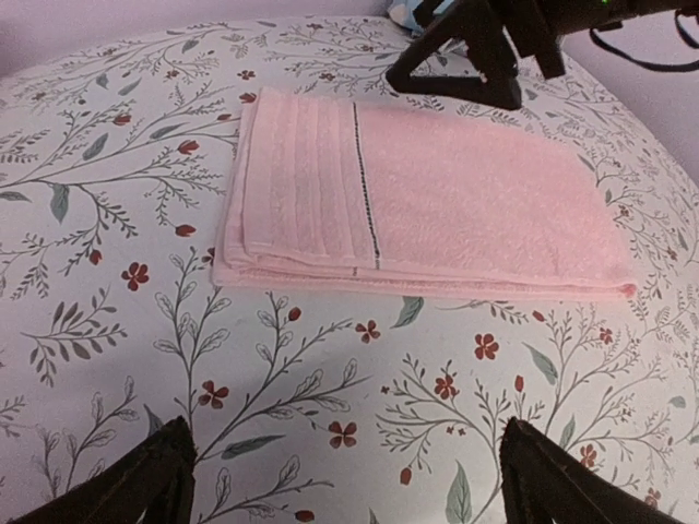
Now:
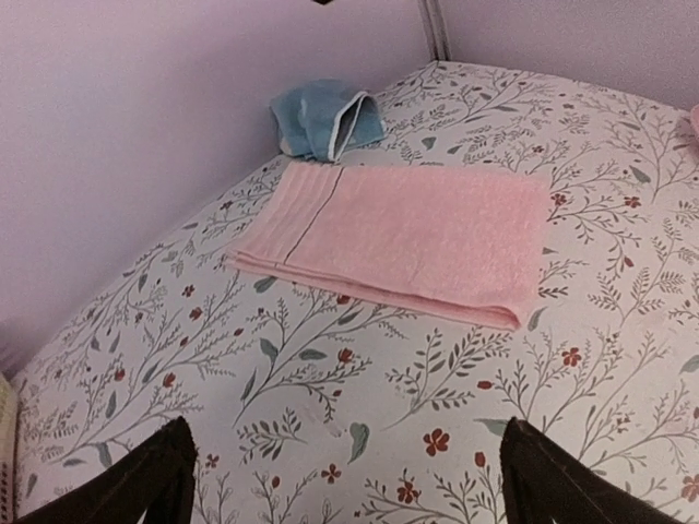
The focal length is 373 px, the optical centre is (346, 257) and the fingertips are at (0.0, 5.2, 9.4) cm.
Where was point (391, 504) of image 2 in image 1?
[425, 393]
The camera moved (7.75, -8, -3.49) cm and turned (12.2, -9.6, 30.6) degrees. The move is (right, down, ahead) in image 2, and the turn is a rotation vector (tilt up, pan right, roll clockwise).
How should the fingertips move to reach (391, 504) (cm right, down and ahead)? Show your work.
In image 1: (425, 393)
Lens distortion: significant, but it mostly cancels in the depth
Corrected for the turn = (425, 393) rotated by (-12.2, 9.6, -30.6) degrees = (595, 411)
Disparity in x = 595 − 391 = 204 px
Pixels from centre = 595 − 346 = 249 px
Depth = (focal length × move right − pixels from centre × move ahead) ÷ disparity = (373 × 7.75 − 249 × (-3.49)) ÷ 204 = (2890.75 − (-869.01)) ÷ 204 = 3759.76 ÷ 204 = 18.4 cm
Right of the camera ≈ 2.6 cm
Down from the camera ≈ 14.5 cm
Offset = (right, down, depth) − fingertips = (2.6, 14.5, 18.4) − (0.0, 5.2, 9.4) = (2.6, 9.3, 9.0) cm
Between the fingers? no
